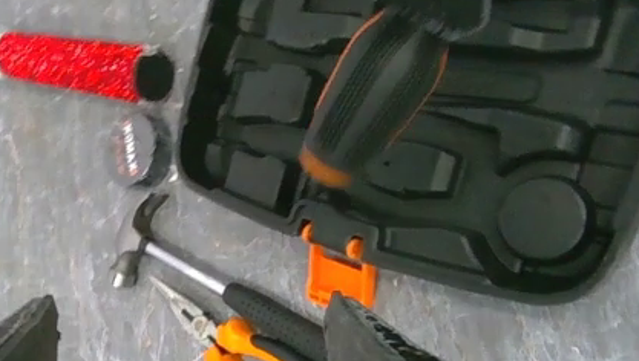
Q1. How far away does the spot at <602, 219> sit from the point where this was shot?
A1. 29.7 cm

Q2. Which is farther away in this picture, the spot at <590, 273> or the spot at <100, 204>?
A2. the spot at <100, 204>

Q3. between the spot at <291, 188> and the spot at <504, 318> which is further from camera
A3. the spot at <291, 188>

